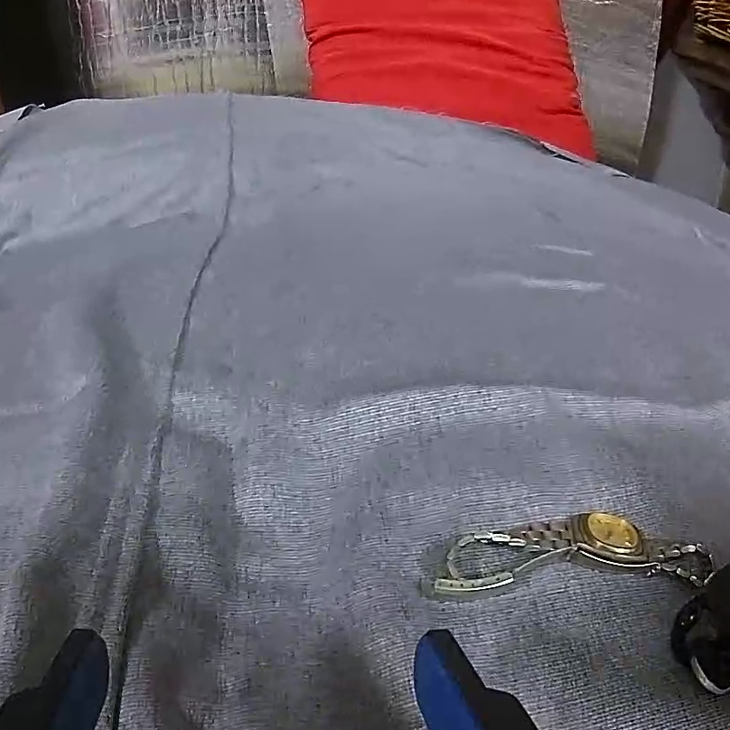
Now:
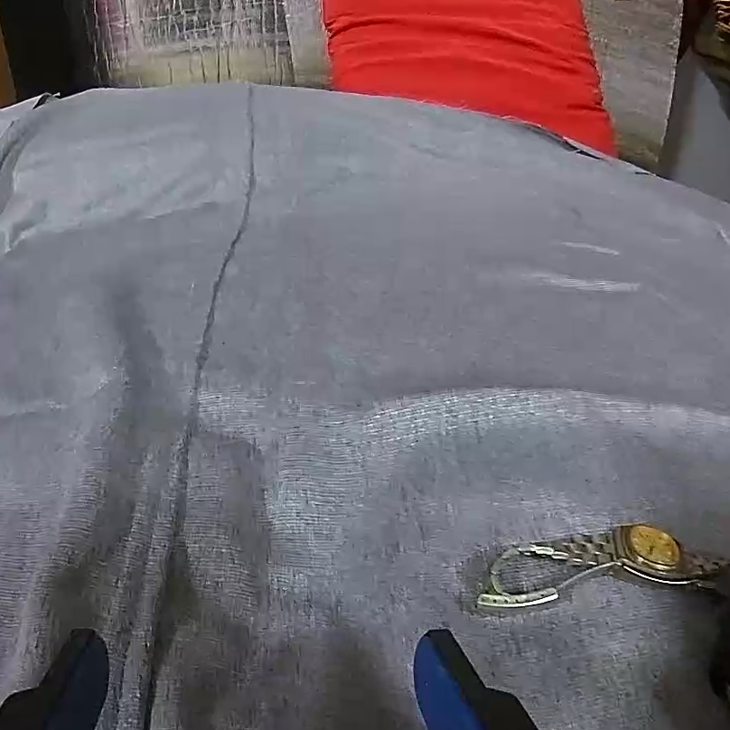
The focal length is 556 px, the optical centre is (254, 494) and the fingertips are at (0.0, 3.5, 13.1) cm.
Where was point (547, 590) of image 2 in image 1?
[503, 574]
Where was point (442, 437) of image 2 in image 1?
[406, 433]
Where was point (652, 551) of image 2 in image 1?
[611, 536]
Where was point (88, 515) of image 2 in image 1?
[65, 509]
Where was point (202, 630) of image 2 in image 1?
[172, 615]
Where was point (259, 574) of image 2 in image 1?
[227, 563]
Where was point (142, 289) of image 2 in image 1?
[121, 296]
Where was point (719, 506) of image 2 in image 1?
[684, 495]
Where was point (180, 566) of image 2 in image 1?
[151, 556]
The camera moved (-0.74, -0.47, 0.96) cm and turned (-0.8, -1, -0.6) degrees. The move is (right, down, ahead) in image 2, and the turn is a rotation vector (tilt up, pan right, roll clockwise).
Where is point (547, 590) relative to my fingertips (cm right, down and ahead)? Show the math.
Same point in image 1: (503, 574)
Lens distortion: too large to triangulate
Estimated depth ≈ 15.0 cm
Right of the camera ≈ 8.9 cm
Down from the camera ≈ 2.9 cm
From the fingertips = (right, down, depth) − fingertips = (8.9, 2.9, 15.0) − (0.0, 3.5, 13.1) = (8.9, -0.6, 1.9) cm
Between the fingers? no
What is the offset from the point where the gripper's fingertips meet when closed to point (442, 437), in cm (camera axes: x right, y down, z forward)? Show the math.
Same point in image 1: (406, 433)
Lens distortion: too large to triangulate
Estimated depth ≈ 19.8 cm
Right of the camera ≈ 7.0 cm
Down from the camera ≈ -2.1 cm
From the fingertips = (right, down, depth) − fingertips = (7.0, -2.1, 19.8) − (0.0, 3.5, 13.1) = (7.0, -5.6, 6.7) cm
Between the fingers? no
